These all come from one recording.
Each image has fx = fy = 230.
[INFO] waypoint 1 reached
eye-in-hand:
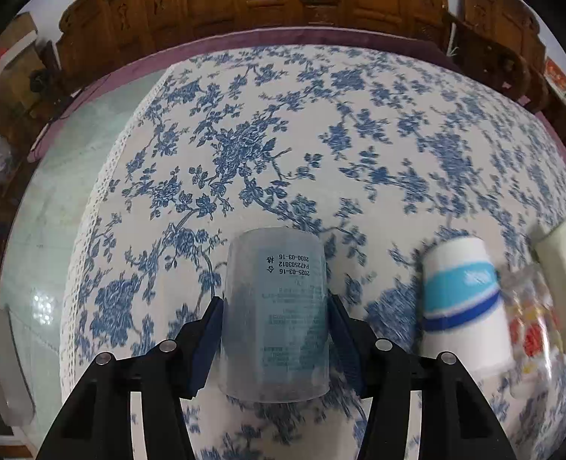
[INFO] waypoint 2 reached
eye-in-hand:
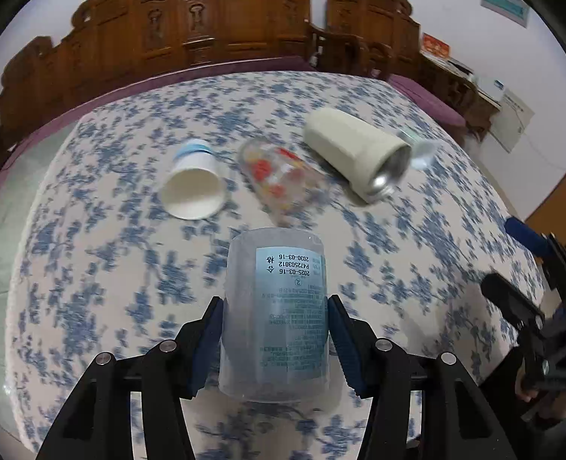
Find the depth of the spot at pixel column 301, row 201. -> 0.275 m
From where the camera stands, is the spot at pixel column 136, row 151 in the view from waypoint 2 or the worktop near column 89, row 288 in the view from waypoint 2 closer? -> the worktop near column 89, row 288 in the view from waypoint 2
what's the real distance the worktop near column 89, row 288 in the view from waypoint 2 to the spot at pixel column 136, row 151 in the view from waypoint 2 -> 0.242 m
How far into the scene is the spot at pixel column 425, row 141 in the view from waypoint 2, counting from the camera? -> 0.306 m
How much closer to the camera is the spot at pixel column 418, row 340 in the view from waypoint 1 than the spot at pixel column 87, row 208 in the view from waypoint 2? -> 0.115 m
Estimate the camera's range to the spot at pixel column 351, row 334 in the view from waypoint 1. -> 0.080 m
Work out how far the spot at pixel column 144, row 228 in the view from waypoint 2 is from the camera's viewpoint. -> 0.238 m
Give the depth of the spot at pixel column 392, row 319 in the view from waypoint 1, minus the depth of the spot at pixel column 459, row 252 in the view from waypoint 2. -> -0.115 m
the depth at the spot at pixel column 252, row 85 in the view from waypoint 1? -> 0.269 m
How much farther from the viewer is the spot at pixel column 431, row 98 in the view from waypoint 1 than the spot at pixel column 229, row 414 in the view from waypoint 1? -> 0.130 m
